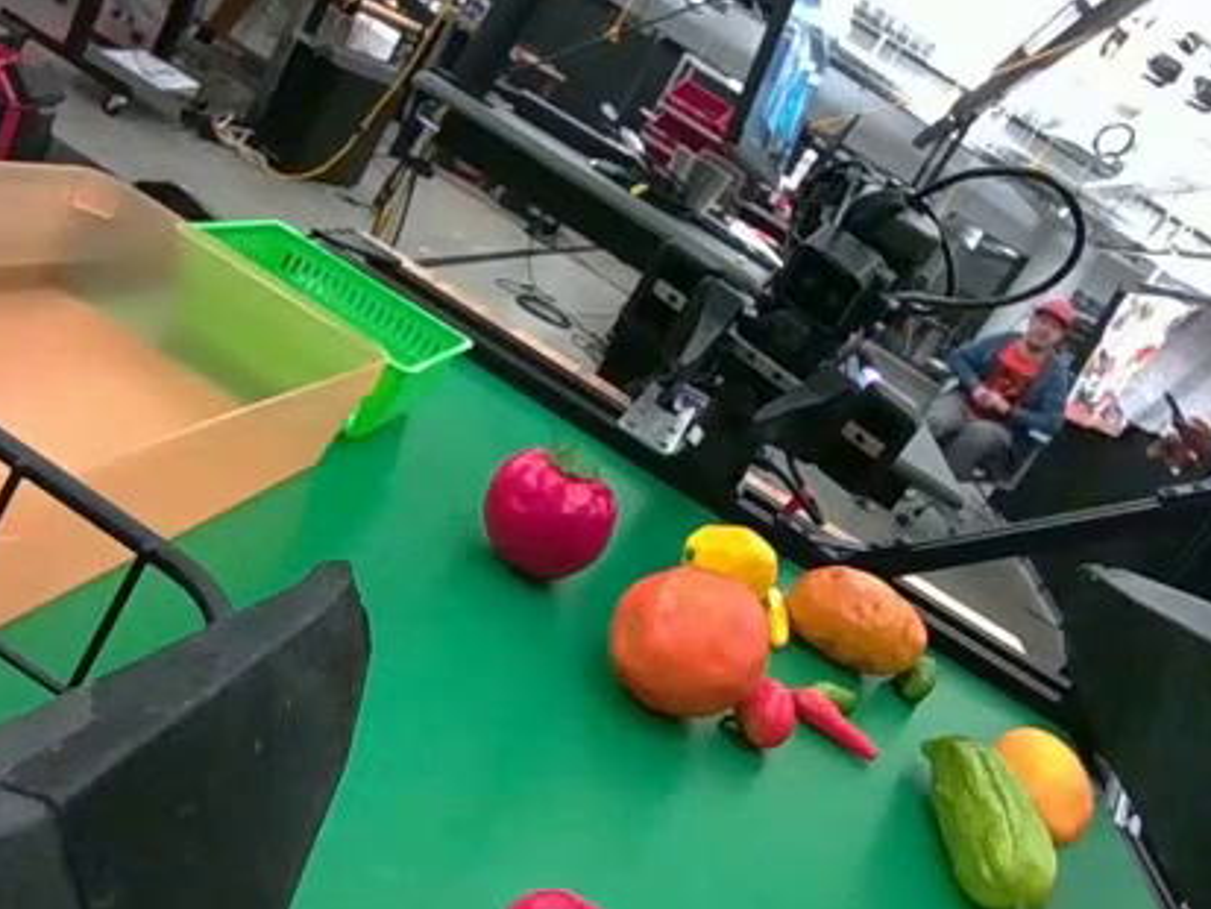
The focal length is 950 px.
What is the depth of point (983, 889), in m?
0.454
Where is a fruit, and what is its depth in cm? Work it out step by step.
Position in the image: (684, 626)
Edges: (611, 642), (766, 642)
Size in pixels = 766 − 611 = 155 px
Real size ≈ 7.3 cm
Distance from the camera = focal length × real size / size in pixels = 950 × 7.3 / 155 = 44.7 cm
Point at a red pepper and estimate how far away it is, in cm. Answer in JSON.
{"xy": [816, 708], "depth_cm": 53.3}
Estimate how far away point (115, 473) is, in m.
0.287
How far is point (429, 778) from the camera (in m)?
0.335
